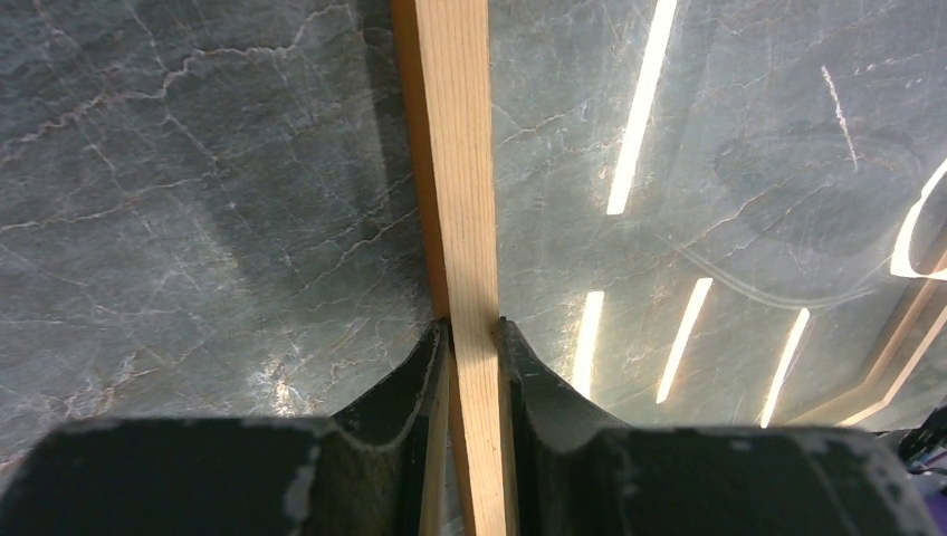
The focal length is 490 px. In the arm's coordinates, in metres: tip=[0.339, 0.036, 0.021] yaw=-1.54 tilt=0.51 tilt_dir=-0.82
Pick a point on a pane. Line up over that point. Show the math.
Pane: at (747, 112)
Going straight down, the gripper lands at: (474, 329)
Error right in the image: about 0.110 m
Error up in the image: about 0.053 m
Image right, in the arm's axes = (cos(yaw), sin(yaw)) = (cos(-1.54), sin(-1.54)) = (0.031, -1.000)
Image up, in the arm's axes = (-sin(yaw), cos(yaw)) = (1.000, 0.031)
Move = error right * image right + error up * image up = 0.110 * (0.031, -1.000) + 0.053 * (1.000, 0.031) = (0.056, -0.108) m
Goal = tip + move = (0.339, 0.036) + (0.056, -0.108) = (0.395, -0.072) m
Distance to move = sqrt(0.056^2 + (-0.108)^2) = 0.122 m
Already lined up (within 0.02 m)? 0.122 >= 0.02, so no
